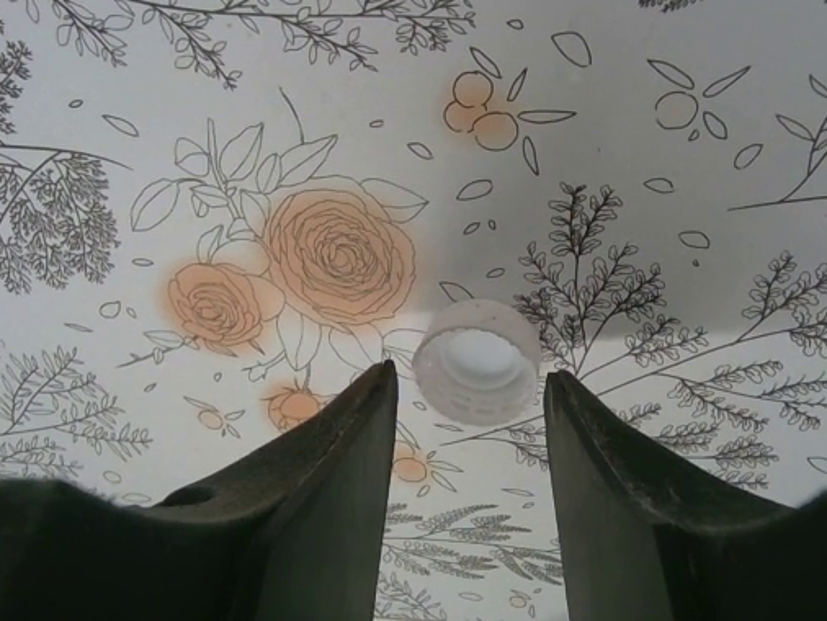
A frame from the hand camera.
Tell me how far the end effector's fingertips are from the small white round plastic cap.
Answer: About 0.5 centimeters.
